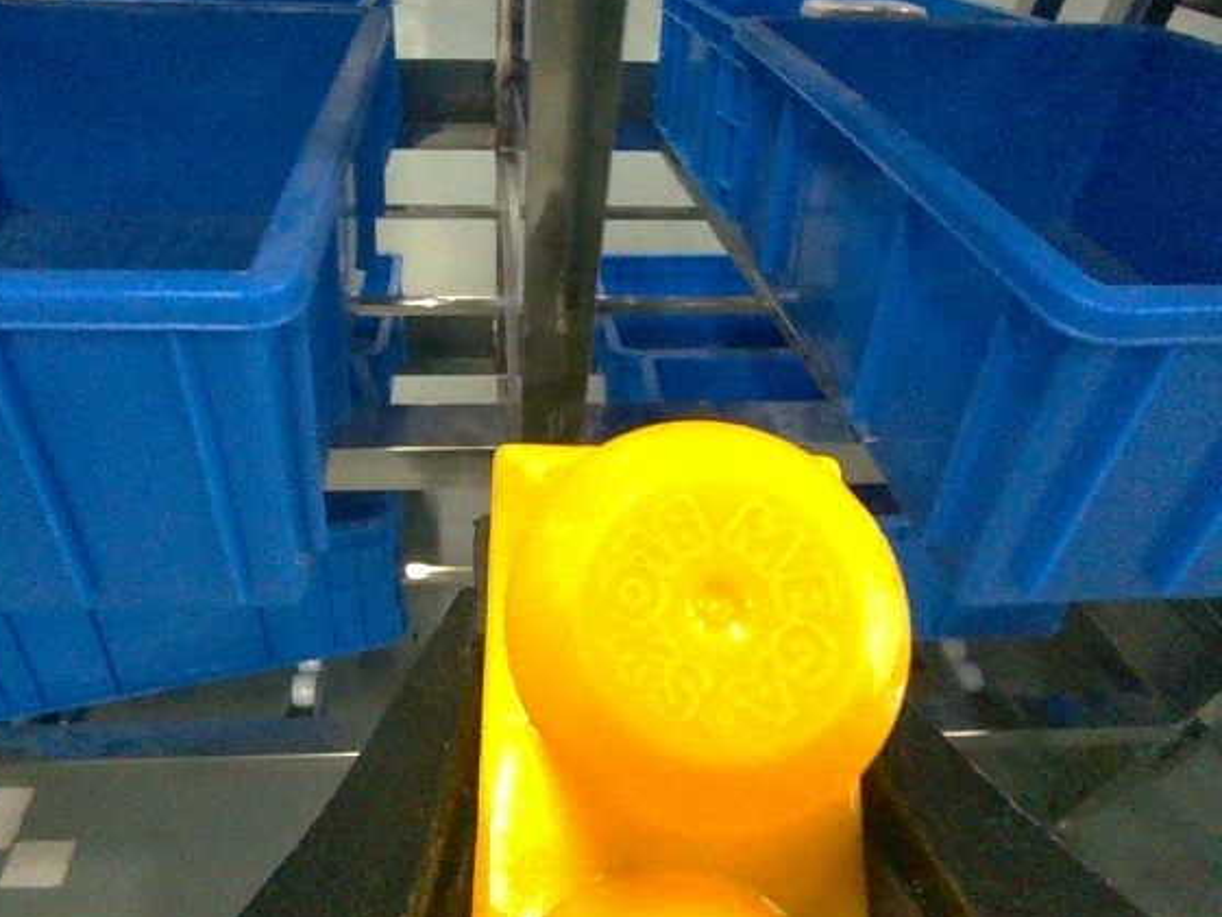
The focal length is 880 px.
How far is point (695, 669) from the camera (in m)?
0.06
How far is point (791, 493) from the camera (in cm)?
6.8
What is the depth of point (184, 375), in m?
0.31
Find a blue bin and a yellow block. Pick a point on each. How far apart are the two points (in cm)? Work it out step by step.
Blue bin: at (92, 397), depth ≈ 31.4 cm
Yellow block: at (700, 615), depth ≈ 6.5 cm
Offset across the image ≈ 17.4 cm
Depth offset = 31.4 − 6.5 = 24.9 cm
Total distance = √(offset across the image² + depth offset²) = √(17.4² + 24.9²) = 30.4 cm
